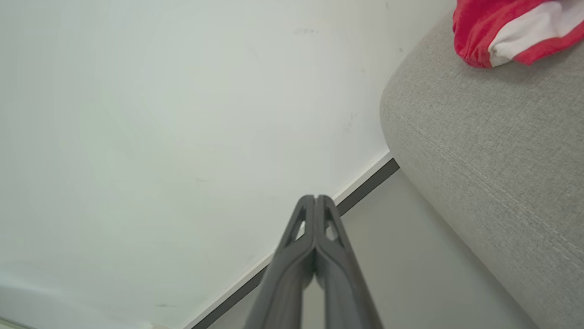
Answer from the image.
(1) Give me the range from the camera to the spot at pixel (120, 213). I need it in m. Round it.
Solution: 0.76 metres
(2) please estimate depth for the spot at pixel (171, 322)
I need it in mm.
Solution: 988 millimetres
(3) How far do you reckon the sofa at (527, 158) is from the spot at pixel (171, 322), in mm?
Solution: 1149 millimetres
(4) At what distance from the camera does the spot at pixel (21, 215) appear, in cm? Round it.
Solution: 74 centimetres
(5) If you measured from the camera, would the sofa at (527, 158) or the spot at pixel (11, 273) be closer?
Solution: The sofa at (527, 158)
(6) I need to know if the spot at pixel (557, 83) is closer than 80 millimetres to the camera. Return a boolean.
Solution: False
